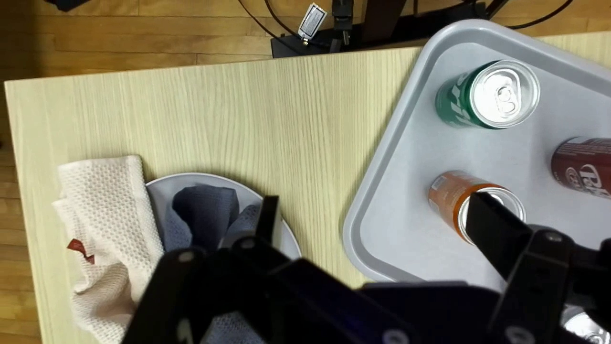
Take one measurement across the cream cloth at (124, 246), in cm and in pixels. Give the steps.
Physical size ≈ 10.4 cm
Edge pixels: (75, 256), (160, 240)
Apparent size = sqrt((160 - 75)^2 + (256 - 240)^2) = 86 px
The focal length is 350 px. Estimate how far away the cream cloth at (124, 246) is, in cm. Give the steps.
Depth = focal length * physical size / apparent size = 350 * 10.4 / 86 = 42.3 cm
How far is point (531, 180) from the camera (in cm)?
38.4
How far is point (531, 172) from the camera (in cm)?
38.3
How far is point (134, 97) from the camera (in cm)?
42.6
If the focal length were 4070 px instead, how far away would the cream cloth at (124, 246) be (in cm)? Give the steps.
Depth = focal length * physical size / apparent size = 4070 * 10.4 / 86 = 492.2 cm
